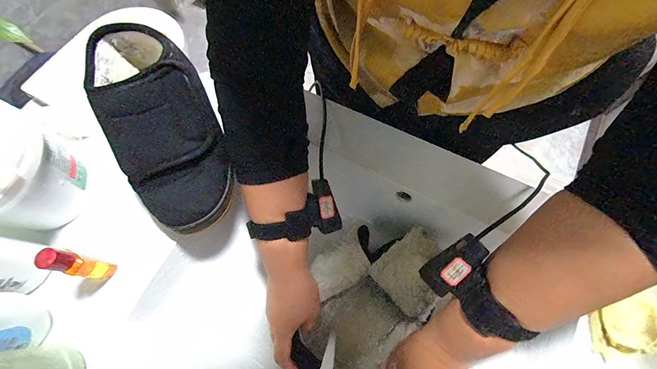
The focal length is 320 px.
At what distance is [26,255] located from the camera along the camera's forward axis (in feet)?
1.167

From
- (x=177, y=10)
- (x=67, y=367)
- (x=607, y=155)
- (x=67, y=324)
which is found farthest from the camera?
(x=177, y=10)

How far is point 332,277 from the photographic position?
44.5cm

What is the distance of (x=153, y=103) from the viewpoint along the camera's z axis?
348mm

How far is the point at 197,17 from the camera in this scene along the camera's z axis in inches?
63.85

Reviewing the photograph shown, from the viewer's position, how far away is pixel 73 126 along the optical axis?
3.419ft

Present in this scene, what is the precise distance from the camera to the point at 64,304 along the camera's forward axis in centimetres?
36.1

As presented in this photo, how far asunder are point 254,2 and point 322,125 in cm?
16.3

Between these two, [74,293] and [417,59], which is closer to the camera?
[417,59]

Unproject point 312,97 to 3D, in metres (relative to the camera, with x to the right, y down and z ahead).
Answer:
(-0.021, -0.115, 0.418)

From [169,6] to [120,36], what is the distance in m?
1.304

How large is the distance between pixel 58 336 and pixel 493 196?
1.790 ft

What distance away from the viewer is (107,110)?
334 mm

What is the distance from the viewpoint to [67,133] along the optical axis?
3.385ft

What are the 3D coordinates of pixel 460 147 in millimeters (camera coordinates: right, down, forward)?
(182, -51, 440)

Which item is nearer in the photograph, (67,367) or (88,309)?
(67,367)

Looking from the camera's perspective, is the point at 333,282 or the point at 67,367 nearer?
the point at 67,367

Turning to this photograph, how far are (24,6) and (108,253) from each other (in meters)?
1.148

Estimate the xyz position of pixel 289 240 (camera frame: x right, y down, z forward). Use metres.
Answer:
(-0.045, 0.065, 0.367)

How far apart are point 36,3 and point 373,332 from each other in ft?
4.721

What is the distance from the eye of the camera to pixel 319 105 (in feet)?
1.380

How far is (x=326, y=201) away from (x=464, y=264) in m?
0.173

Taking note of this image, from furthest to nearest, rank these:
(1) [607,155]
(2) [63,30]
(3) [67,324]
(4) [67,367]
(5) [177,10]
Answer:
(5) [177,10] > (2) [63,30] > (3) [67,324] > (4) [67,367] > (1) [607,155]
